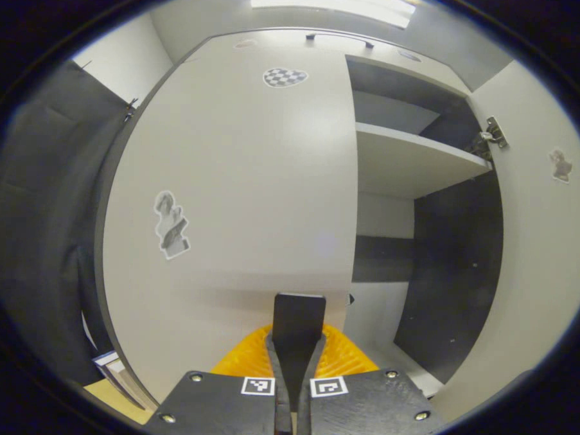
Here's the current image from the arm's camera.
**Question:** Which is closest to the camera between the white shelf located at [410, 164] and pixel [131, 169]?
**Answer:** pixel [131, 169]

